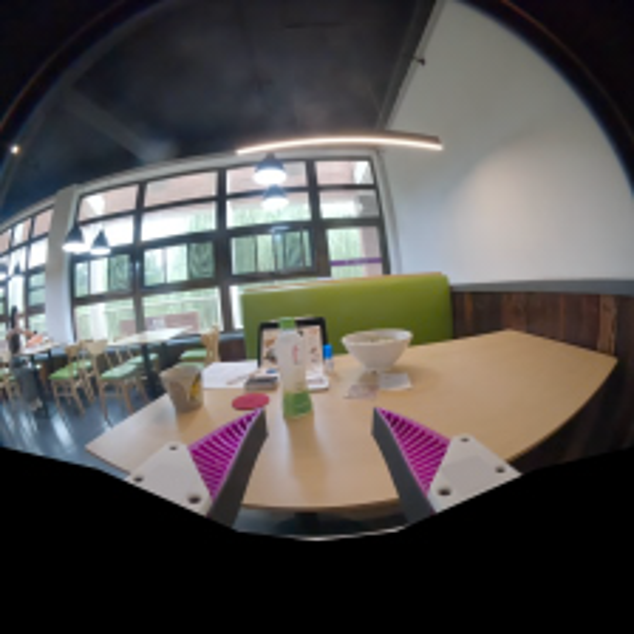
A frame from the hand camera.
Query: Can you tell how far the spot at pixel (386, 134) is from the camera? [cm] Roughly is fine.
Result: The depth is 105 cm.
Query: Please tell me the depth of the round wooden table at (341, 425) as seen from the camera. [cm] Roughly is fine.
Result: That's 39 cm.
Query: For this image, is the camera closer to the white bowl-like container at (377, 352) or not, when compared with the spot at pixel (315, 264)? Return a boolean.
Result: True
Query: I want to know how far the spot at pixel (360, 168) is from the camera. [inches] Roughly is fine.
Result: The camera is 129 in from the spot at pixel (360, 168).
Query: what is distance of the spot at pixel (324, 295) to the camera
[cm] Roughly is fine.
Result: The spot at pixel (324, 295) sits about 143 cm away.
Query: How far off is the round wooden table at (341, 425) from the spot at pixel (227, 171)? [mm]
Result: It comes to 3795 mm.
